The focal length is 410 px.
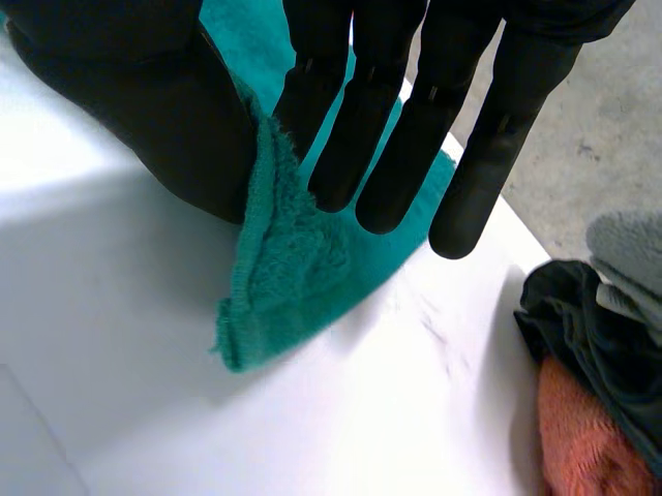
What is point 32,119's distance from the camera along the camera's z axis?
0.12 m

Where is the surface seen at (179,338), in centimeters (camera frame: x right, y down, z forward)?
(-4.0, 2.6, 11.1)

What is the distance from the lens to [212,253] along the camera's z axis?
0.13 m

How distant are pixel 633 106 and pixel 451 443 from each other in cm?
47.1

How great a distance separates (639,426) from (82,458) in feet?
0.58

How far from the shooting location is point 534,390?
0.24 metres

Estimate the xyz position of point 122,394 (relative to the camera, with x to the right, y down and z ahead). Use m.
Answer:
(-0.047, 0.035, 0.094)

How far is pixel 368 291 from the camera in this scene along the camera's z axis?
180mm

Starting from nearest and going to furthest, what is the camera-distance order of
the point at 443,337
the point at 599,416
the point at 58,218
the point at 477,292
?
the point at 58,218
the point at 599,416
the point at 443,337
the point at 477,292

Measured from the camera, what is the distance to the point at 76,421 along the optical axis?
0.278ft

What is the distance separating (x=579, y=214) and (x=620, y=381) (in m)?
0.40

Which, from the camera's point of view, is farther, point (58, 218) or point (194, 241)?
point (194, 241)

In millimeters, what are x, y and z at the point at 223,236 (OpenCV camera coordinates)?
(-36, -3, 141)

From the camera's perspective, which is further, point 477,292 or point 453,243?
point 477,292

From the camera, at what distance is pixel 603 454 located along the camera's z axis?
151 mm

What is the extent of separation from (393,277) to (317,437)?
0.10 metres

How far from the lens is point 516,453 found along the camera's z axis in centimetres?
18.8

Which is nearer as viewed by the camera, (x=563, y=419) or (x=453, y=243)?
(x=453, y=243)

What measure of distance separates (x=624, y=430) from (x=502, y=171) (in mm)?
113

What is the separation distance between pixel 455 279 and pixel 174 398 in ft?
0.65

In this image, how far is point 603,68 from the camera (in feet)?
1.48

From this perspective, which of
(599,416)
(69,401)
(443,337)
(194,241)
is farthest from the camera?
(443,337)

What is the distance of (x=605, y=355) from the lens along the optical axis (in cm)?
18.1
